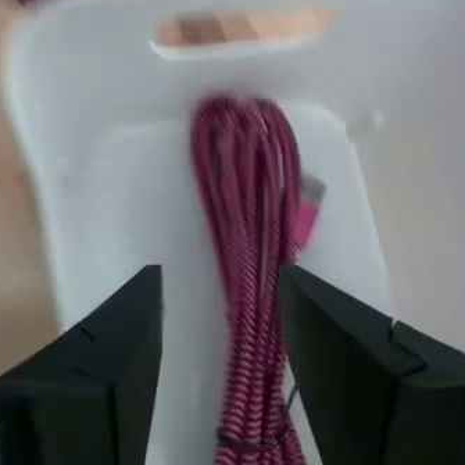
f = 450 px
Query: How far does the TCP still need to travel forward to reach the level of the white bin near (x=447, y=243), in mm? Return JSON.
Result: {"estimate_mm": 45}
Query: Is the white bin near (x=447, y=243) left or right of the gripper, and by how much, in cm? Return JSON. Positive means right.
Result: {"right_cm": 7.8}
